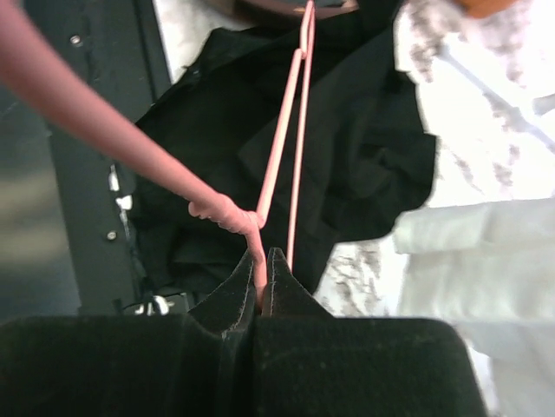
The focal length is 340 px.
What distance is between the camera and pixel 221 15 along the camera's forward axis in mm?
459

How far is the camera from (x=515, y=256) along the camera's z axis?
19.3 centimetres

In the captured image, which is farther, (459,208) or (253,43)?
(253,43)

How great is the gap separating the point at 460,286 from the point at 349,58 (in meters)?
0.18

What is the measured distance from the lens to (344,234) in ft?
1.49

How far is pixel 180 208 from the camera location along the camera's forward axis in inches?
14.95

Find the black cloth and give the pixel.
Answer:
(364, 148)

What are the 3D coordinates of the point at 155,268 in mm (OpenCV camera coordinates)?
(-146, 69, 399)

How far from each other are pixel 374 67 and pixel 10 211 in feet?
1.33

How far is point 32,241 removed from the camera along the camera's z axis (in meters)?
0.37

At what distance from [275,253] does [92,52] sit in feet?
1.37

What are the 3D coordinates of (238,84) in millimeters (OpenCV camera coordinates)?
(-50, -149, 403)

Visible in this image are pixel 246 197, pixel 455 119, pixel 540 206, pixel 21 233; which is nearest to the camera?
pixel 540 206

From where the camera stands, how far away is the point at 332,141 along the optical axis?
29.8cm

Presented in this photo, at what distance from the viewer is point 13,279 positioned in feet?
1.19

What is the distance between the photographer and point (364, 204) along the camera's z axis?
462 mm

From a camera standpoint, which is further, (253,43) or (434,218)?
(253,43)

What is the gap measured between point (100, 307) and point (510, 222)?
1.302 ft
